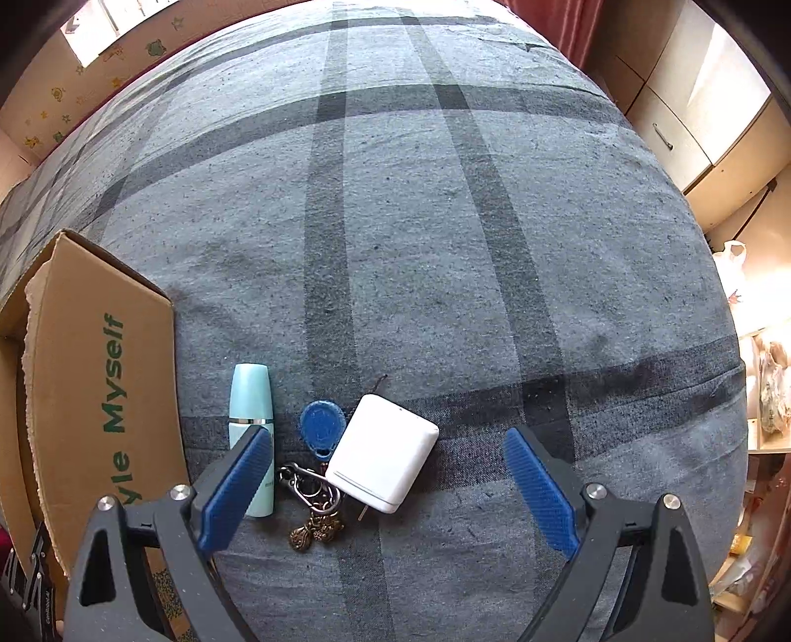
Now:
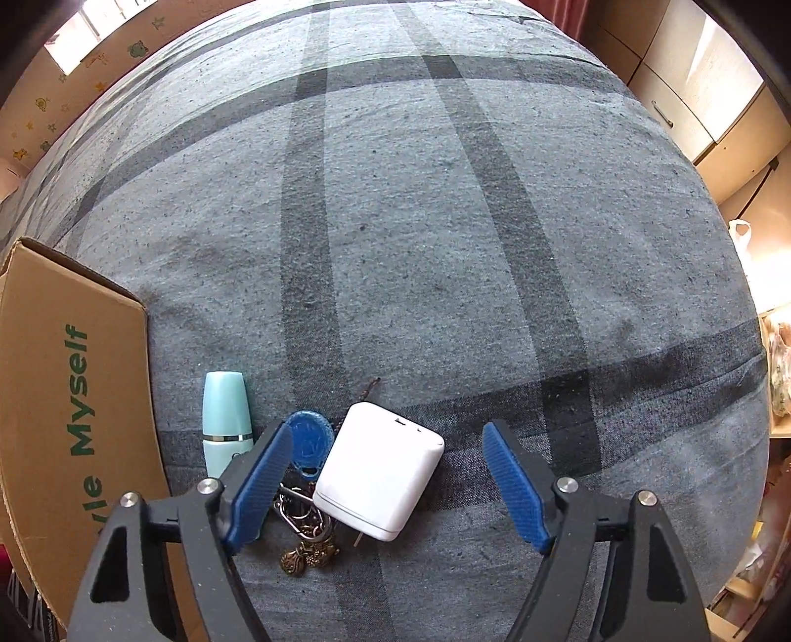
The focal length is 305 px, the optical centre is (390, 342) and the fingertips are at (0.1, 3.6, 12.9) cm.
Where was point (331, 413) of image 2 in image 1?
[344, 403]
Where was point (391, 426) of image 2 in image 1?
[394, 415]
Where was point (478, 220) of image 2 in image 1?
[475, 244]
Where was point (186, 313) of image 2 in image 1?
[214, 312]
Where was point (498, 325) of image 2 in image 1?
[487, 334]
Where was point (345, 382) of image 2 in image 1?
[357, 377]
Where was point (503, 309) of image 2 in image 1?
[491, 321]
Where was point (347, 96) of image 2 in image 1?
[364, 122]
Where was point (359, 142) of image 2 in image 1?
[374, 168]
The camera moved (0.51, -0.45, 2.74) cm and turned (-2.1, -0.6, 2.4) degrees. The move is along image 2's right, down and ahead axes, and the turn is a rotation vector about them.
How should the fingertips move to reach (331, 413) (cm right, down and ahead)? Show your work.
Same point in image 1: (344, 403)
Lens distortion: small
With the camera's turn undone = (344, 403) rotated by (2.1, 0.6, -2.4) degrees = (350, 393)
Parallax in y = 393 - 413 = -20 px
Pixels from centre = 393 - 342 = 51 px
Depth = (focal length * move down - pixels from centre * move ahead) / parallax = (305 * (-0.45) - 51 * 2.74) / (-20) = (-137.25 - 139.74) / (-20) = -276.99 / (-20) = 13.8 cm
Right of the camera = (x - centre x) * depth / focal length = (331 - 390) * 13.8 / 305 = -2.7 cm
Down from the camera = (y - centre y) * depth / focal length = (413 - 342) * 13.8 / 305 = 3.2 cm
From the fingertips = (right, down, depth) - fingertips = (-2.7, 3.2, 13.8) - (0.1, 3.6, 12.9) = (-2.8, -0.4, 0.9) cm
If I closed now, would that point be between the fingertips? maybe
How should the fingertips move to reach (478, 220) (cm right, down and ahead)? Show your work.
Same point in image 1: (475, 244)
Lens distortion: small
With the camera's turn undone = (475, 244) rotated by (2.1, 0.6, -2.4) degrees = (475, 228)
Parallax in y = 228 - 220 = 8 px, too small to triangulate
Estimated depth ≈ 14.7 cm
Right of the camera ≈ 4.7 cm
Down from the camera ≈ -6.5 cm
From the fingertips = (right, down, depth) - fingertips = (4.7, -6.5, 14.7) - (0.1, 3.6, 12.9) = (4.6, -10.1, 1.8) cm
If I closed now, would that point be between the fingertips? no
